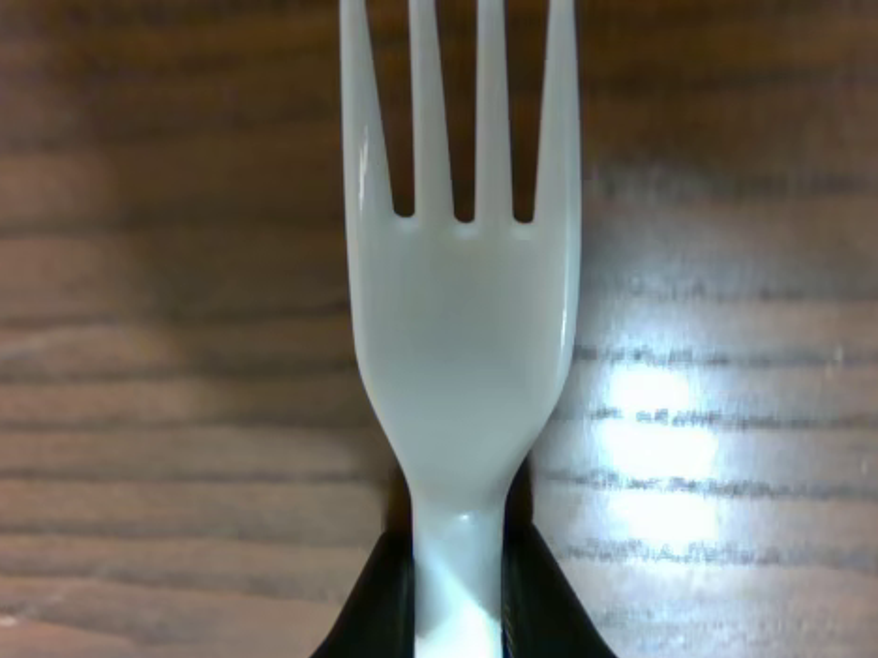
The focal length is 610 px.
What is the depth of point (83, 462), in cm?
9.4
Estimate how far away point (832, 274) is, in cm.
7.1
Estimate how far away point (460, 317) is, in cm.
7.6
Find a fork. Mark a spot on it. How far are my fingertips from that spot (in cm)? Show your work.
Where the fingertips would meet: pixel (477, 554), depth ≈ 9.5 cm
Fork: pixel (464, 287), depth ≈ 7.4 cm
Forward = object depth - fingertip depth = 7.4 - 9.5 = -2.1 cm
Right of the fingertips ≈ -0.1 cm
Down from the fingertips ≈ -4.0 cm
Distance = √(forward² + right² + down²) = √((-2.1)² + (-0.1)² + (-4.0)²) = 4.5 cm
